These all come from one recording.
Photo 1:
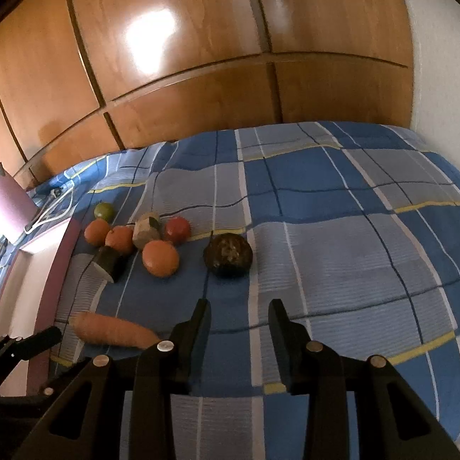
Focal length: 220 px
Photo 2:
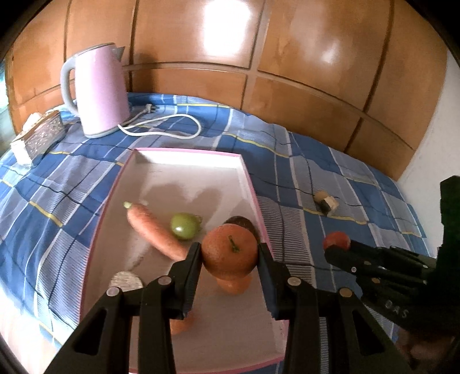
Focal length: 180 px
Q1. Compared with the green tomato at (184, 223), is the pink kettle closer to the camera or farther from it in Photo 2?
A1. farther

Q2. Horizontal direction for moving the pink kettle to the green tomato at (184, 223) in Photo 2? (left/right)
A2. right

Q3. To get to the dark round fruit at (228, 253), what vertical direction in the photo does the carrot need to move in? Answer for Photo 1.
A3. up

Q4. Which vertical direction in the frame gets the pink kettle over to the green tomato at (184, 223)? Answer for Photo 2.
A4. down

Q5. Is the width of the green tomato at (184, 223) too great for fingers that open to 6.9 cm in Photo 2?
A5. no

